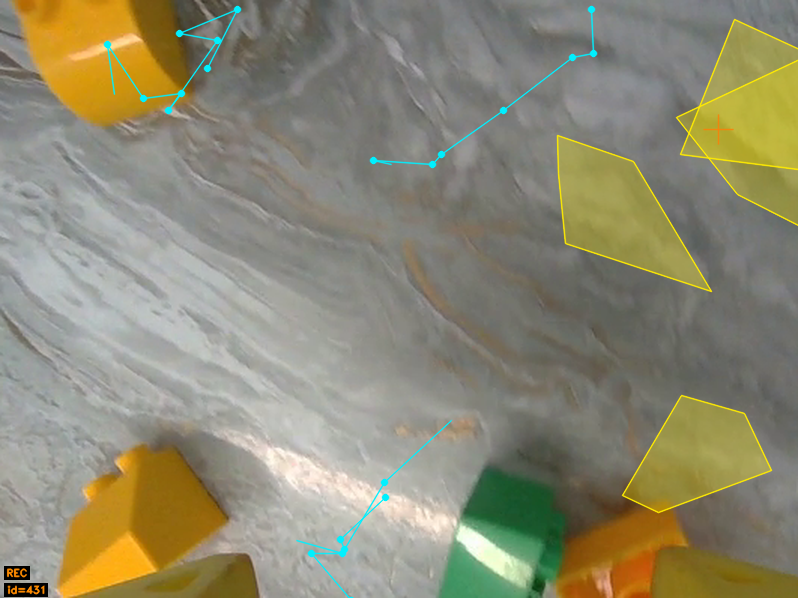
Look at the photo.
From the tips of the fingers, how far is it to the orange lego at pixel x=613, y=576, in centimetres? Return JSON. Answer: {"value_cm": 5.7}
